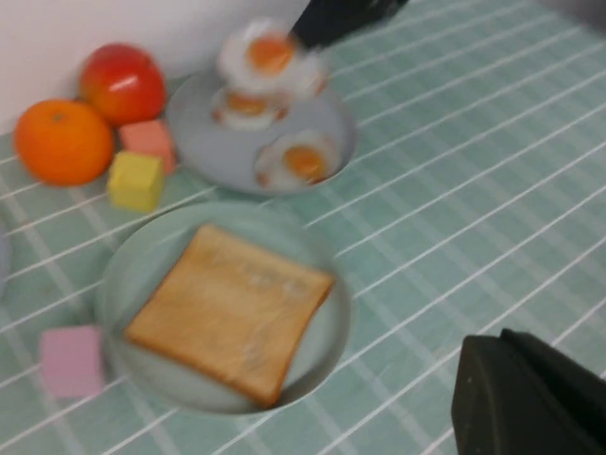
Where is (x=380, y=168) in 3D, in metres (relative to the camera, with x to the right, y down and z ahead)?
(0.077, -0.059, 0.574)

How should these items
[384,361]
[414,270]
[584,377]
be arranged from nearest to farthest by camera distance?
1. [584,377]
2. [384,361]
3. [414,270]

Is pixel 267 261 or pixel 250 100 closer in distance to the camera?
pixel 267 261

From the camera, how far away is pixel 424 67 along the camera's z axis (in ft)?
2.330

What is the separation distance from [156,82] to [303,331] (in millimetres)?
264

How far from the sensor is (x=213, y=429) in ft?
1.231

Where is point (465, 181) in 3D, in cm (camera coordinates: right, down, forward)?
(16.2, -4.6, 57.9)

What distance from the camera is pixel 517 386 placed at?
97 mm

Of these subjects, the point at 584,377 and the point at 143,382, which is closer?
the point at 584,377

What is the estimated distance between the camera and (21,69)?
1.607ft

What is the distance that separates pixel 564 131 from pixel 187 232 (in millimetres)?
446

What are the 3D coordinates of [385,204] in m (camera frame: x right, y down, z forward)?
(0.077, -0.022, 0.540)

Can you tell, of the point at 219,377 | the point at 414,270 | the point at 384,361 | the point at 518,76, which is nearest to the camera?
the point at 219,377

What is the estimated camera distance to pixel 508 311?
1.567 ft

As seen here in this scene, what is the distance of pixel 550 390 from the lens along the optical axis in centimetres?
9.7

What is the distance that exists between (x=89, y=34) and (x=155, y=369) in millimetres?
310

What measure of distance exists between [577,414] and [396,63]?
2.165ft

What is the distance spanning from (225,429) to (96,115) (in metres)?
0.278

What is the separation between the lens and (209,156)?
1.769 ft

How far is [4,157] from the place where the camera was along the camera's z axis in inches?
19.86

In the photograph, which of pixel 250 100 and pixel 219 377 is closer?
pixel 219 377

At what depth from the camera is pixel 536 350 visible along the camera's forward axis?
109 millimetres

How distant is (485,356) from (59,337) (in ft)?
1.065
